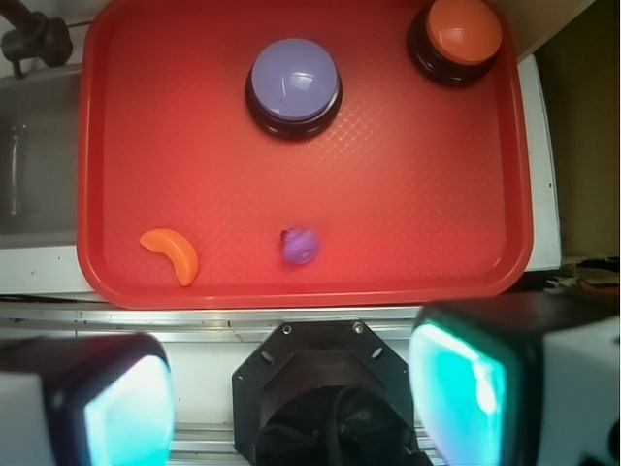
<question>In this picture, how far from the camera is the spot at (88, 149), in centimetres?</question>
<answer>About 27.4 centimetres from the camera.</answer>
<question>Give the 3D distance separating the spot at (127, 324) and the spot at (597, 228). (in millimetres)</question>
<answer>Somewhere around 430 millimetres.</answer>
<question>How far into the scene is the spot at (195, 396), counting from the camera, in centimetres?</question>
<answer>I'd say 27.5 centimetres.</answer>
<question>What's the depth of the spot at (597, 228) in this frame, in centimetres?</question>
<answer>Looks like 26.3 centimetres.</answer>
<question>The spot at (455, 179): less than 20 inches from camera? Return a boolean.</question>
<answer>True</answer>
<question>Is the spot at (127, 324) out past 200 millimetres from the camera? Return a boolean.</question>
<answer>True</answer>
